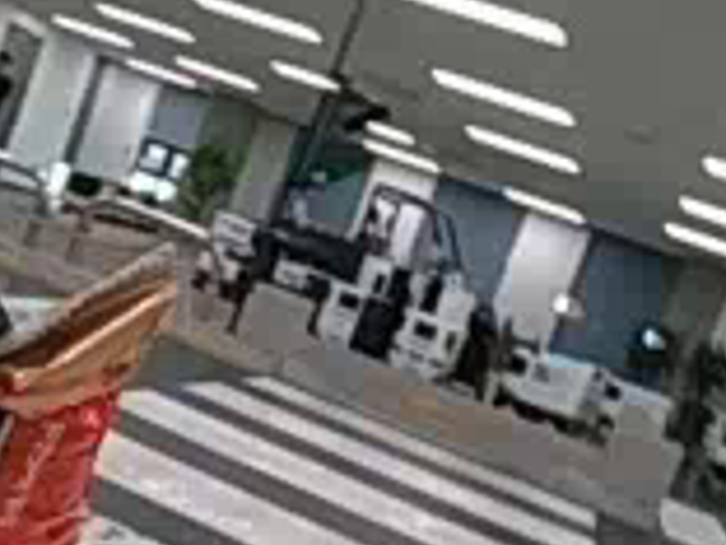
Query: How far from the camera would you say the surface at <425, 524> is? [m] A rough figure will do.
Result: 4.21m.
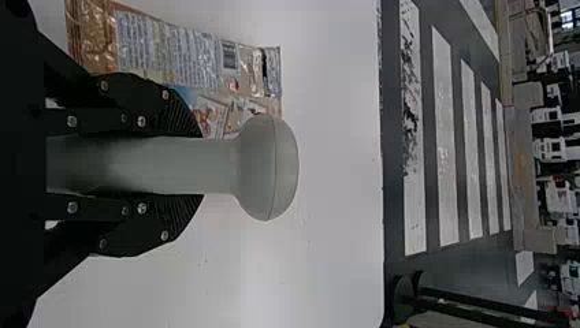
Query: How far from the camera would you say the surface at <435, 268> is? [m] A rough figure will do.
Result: 2.67m.
